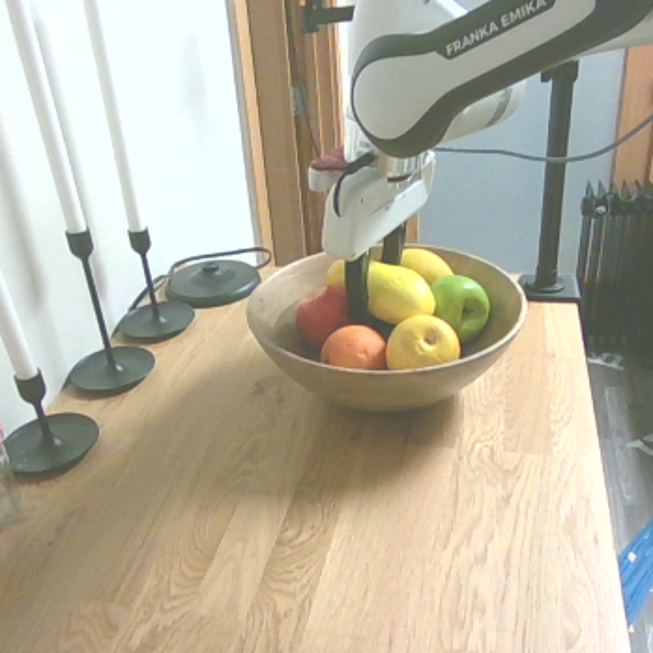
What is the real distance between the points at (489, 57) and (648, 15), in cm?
10.7
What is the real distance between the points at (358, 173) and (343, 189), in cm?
3.1
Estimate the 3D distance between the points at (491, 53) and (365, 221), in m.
0.24
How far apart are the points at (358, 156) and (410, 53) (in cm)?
17.9
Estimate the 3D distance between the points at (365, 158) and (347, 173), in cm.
4.0
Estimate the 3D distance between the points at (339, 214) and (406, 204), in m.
0.13
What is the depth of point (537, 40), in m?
0.51
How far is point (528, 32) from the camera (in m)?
0.51
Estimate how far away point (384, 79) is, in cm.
58.1
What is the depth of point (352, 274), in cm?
79.6
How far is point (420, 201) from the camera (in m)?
0.85
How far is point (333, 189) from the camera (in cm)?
71.5
